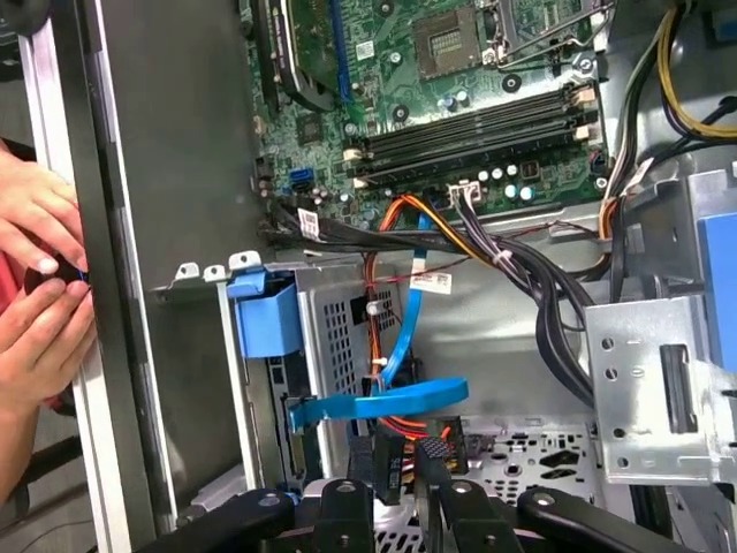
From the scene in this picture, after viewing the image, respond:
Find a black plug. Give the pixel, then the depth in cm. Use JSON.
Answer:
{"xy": [397, 455], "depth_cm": 16.1}

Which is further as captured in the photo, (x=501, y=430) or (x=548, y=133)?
(x=501, y=430)

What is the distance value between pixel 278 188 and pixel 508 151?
0.582 feet

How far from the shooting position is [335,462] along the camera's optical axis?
21.6 centimetres

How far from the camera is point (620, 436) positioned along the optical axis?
151 millimetres

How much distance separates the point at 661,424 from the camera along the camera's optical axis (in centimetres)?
14.7

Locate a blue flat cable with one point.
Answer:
(392,398)

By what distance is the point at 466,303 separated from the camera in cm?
33.1

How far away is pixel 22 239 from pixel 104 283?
27.0 cm

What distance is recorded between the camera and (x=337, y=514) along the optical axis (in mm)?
99

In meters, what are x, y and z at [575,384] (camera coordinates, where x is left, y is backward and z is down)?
(-0.087, -0.189, 0.043)

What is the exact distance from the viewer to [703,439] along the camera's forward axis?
14.3 centimetres

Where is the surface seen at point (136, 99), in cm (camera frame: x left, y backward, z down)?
(12.1, -23.9, -9.6)

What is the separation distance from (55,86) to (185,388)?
0.416 metres

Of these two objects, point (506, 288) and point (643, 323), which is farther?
point (506, 288)

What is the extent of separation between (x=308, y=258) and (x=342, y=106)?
119mm

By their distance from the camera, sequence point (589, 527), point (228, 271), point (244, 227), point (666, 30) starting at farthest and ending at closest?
point (244, 227), point (666, 30), point (228, 271), point (589, 527)

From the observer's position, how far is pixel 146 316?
222mm

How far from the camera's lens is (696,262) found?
14.5cm
